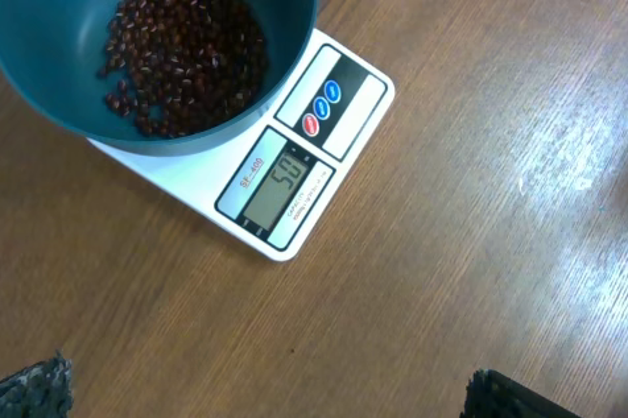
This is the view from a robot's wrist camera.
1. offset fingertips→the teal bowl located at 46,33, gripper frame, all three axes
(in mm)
left 135 mm, then up 70 mm, then forward 207 mm
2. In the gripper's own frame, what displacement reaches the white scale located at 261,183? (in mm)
left 9 mm, then down 21 mm, then forward 201 mm
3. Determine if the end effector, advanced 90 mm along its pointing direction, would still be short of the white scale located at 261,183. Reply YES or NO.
YES
